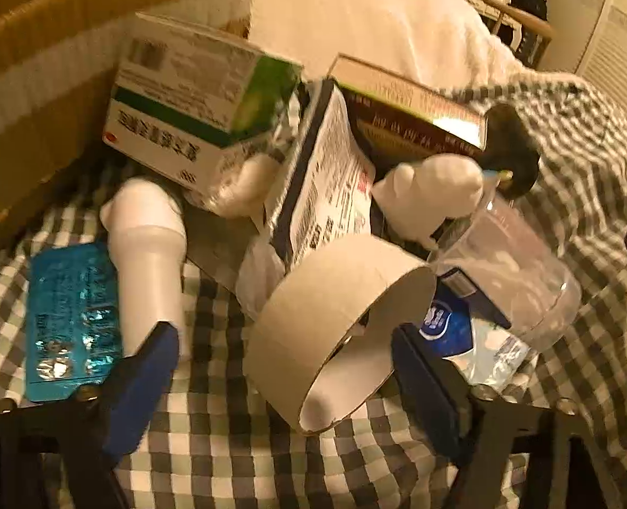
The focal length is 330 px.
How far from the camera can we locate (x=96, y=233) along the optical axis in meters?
0.162

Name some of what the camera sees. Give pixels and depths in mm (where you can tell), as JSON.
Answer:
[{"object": "open cardboard box", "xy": [6, 53]}, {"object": "white plush toy", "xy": [435, 191]}, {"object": "white bottle", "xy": [149, 260]}, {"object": "blue blister pack", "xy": [72, 318], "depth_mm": 127}, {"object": "cardboard tape roll", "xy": [340, 328]}, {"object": "checked cloth", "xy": [244, 471], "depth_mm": 111}]

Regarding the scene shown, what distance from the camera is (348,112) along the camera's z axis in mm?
149

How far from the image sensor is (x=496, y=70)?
0.340 meters

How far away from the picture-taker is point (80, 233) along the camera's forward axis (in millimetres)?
160

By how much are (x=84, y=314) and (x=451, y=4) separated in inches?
25.15

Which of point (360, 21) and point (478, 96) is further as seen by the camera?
point (360, 21)

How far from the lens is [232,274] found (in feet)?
0.518

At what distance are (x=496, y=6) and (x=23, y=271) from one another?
1.863 m

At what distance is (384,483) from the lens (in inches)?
4.55

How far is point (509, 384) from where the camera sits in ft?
0.473

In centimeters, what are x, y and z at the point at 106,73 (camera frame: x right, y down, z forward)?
(-11.8, -10.4, 13.8)

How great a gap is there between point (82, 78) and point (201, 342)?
6.13 inches

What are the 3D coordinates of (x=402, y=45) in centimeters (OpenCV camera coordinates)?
(11.0, -24.2, 31.5)

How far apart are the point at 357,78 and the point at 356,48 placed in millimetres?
201

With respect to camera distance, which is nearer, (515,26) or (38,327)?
(38,327)

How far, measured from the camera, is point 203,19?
17.3 cm

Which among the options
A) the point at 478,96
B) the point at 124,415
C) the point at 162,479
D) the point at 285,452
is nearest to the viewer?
the point at 124,415
